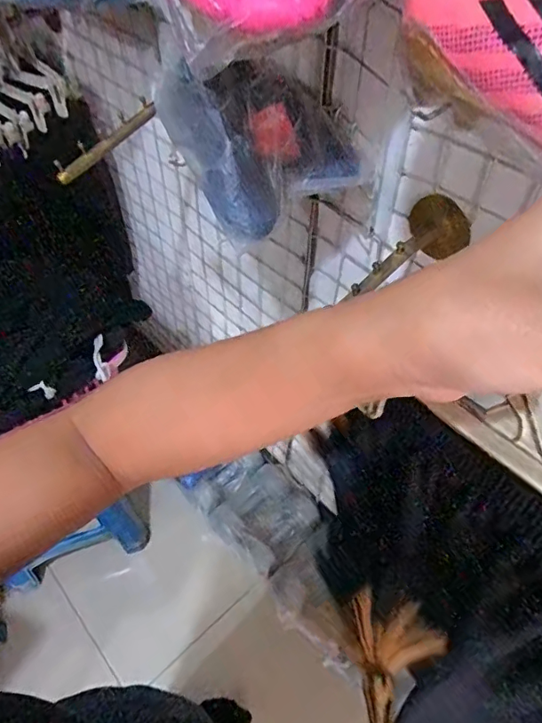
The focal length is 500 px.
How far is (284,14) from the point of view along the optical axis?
0.316 metres

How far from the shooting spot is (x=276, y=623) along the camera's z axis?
44.97 inches

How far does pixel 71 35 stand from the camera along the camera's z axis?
0.890 m

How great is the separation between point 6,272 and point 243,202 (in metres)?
0.892

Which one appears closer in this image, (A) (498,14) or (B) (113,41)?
(A) (498,14)

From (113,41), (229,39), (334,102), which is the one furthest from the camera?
(113,41)

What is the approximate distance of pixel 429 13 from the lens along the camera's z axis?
26.1 cm

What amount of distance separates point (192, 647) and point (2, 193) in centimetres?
109.2

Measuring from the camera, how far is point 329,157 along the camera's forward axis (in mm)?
499

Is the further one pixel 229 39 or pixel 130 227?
pixel 130 227

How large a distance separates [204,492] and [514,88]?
4.012 ft

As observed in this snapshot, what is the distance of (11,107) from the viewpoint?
905 millimetres

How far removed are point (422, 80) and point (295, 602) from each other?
3.696ft

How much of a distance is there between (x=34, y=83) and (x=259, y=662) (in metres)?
1.283

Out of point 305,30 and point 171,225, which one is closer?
point 305,30

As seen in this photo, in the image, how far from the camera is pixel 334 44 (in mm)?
508

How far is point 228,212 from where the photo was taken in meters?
0.498

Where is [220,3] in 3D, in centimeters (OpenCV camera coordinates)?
(-3.3, -23.2, 32.1)

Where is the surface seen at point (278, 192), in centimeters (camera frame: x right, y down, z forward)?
(0.8, -17.0, 49.8)

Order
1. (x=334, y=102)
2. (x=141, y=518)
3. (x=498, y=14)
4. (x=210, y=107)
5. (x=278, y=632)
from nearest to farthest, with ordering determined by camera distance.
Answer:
(x=498, y=14), (x=210, y=107), (x=334, y=102), (x=278, y=632), (x=141, y=518)

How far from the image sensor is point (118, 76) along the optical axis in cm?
85.7

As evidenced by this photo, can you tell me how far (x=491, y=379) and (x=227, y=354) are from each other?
12.1cm

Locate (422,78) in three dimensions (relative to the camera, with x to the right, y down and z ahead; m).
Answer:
(0.087, -0.162, 0.284)
